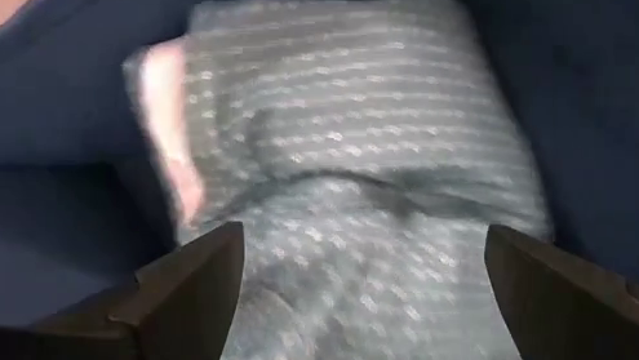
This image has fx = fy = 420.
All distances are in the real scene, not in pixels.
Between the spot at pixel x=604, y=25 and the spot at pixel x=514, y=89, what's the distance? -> ~60 millimeters
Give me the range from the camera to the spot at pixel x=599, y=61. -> The spot at pixel x=599, y=61 sits about 163 millimeters away.
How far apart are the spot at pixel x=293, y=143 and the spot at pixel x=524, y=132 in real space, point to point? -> 128 millimeters
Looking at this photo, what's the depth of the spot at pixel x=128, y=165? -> 281 millimeters or so.
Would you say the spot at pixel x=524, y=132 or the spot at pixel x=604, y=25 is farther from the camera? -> the spot at pixel x=524, y=132
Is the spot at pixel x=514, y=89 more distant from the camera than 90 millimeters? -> yes
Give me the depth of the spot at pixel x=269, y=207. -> 191 millimeters, roughly.
